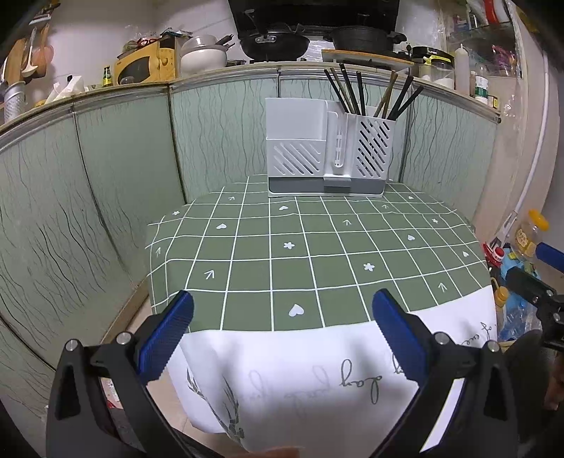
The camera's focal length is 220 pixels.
the surface at (455, 322) depth (cm) = 17.0
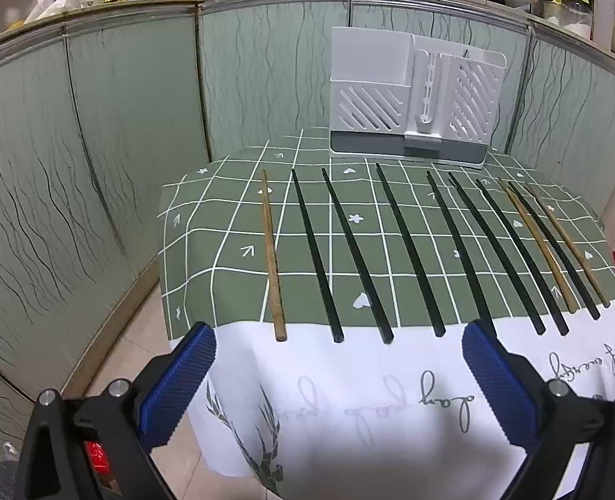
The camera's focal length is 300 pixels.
the surface at (235, 163) depth (cm) = 38.4
